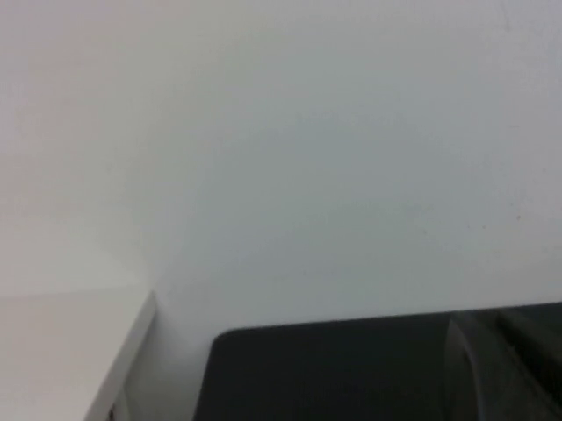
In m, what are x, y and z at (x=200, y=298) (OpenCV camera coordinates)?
(-0.113, 0.114, 0.734)

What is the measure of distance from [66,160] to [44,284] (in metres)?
0.181

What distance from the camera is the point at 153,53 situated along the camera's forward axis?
0.618m

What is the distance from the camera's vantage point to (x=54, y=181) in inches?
26.30

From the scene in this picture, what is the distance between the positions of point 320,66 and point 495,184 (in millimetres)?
271

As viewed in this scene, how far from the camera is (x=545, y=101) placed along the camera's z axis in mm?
649

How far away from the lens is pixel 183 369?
77.6cm

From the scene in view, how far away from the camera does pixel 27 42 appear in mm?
610

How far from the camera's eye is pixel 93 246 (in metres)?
0.702

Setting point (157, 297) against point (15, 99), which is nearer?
point (15, 99)

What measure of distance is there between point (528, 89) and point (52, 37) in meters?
0.556

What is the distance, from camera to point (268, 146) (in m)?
0.659

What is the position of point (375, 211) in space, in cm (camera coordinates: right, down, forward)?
(12.0, -0.5, 69.4)

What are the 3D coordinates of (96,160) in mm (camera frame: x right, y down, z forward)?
(-230, -68, 660)

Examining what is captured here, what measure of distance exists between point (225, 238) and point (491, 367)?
623 millimetres

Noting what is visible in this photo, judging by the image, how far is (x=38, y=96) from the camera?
2.072 feet

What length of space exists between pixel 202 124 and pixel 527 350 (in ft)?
1.920

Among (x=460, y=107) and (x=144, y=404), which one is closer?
(x=460, y=107)

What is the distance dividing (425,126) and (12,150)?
50.3 centimetres

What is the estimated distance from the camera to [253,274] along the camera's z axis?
72.3cm
